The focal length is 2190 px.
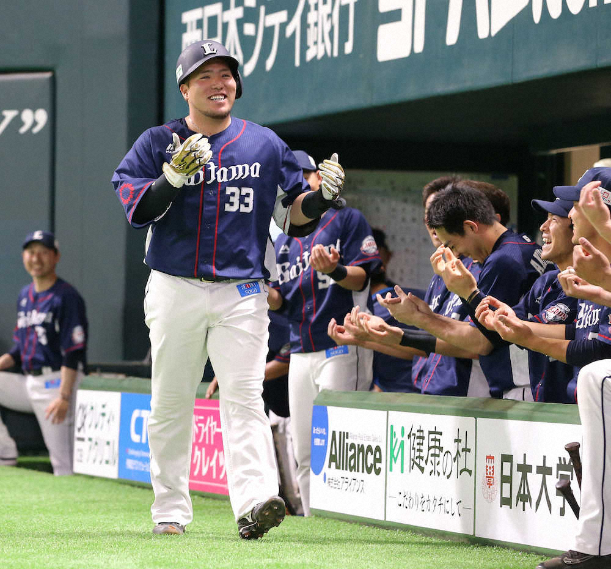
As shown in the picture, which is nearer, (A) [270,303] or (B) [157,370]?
(B) [157,370]

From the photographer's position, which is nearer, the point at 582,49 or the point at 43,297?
the point at 582,49

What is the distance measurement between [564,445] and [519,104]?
6.37m

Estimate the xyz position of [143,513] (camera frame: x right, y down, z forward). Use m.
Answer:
(-0.87, 1.24, 11.84)

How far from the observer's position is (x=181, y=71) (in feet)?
30.6

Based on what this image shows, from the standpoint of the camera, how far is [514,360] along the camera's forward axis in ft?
32.5

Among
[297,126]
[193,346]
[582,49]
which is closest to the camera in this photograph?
[193,346]

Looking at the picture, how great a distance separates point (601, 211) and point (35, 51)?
1378cm

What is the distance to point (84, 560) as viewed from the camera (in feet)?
26.6

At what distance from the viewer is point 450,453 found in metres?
9.68

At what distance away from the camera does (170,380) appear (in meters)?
9.20

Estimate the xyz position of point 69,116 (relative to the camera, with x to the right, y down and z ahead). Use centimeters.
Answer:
(-220, -156, 2044)

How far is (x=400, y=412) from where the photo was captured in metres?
10.4

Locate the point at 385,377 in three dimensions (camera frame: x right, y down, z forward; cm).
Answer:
(48, 55, 1313)

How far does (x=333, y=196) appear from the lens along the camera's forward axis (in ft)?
29.7

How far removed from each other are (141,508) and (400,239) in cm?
663

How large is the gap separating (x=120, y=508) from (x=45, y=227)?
8354mm

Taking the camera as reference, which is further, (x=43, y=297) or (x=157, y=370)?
(x=43, y=297)

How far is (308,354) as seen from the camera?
41.5 ft

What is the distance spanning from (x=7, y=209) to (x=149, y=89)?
1923mm

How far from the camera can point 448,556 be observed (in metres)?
8.72

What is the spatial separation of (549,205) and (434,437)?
4.26 ft

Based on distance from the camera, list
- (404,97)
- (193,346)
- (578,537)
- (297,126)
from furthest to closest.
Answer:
(297,126) → (404,97) → (193,346) → (578,537)
